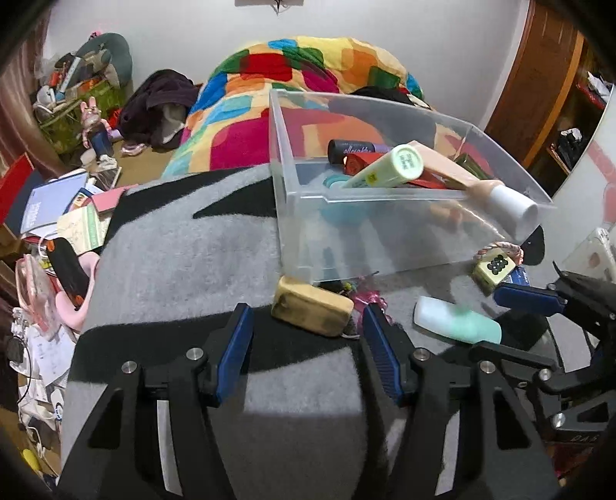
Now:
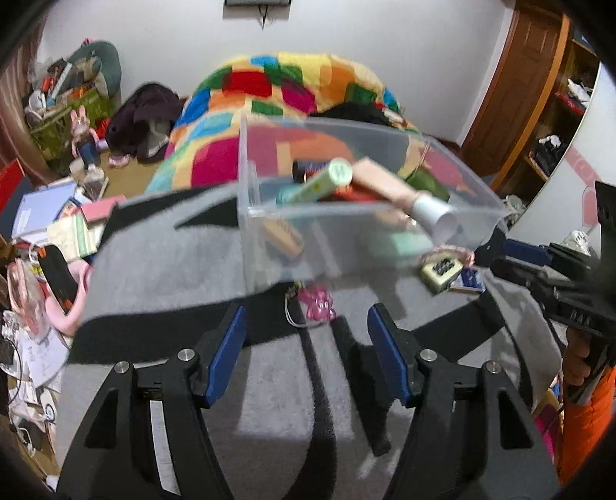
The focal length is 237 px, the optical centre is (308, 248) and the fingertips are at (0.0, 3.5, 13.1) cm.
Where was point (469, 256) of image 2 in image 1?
[519, 254]
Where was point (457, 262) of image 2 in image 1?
[510, 260]
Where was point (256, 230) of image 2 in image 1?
[305, 216]
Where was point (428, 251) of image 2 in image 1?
[485, 247]
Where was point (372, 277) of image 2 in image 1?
[425, 276]
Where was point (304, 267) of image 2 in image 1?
[354, 263]
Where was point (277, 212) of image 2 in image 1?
[335, 193]
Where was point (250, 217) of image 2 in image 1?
[302, 197]
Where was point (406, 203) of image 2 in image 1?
[483, 191]
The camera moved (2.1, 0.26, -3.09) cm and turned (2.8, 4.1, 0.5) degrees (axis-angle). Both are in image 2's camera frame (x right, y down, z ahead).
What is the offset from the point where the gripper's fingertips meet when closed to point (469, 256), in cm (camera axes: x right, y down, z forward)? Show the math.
Same point in image 1: (519, 254)
Lens distortion: too large to triangulate
Estimated depth ≈ 19.5 cm
Right of the camera ≈ 16.0 cm
Down from the camera ≈ 0.9 cm
Offset = (right, down, depth) − fingertips = (16.0, 0.9, 19.5) − (0.0, 3.5, 13.1) = (16.0, -2.6, 6.4) cm
Would the fingertips close on that exact spot? no
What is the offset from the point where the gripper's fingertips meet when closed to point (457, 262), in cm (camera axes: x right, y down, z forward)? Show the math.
Same point in image 1: (510, 260)
Lens distortion: too large to triangulate
Estimated depth ≈ 18.5 cm
Right of the camera ≈ 13.7 cm
Down from the camera ≈ 1.3 cm
Offset = (right, down, depth) − fingertips = (13.7, 1.3, 18.5) − (0.0, 3.5, 13.1) = (13.7, -2.2, 5.4) cm
Would the fingertips close on that exact spot? no
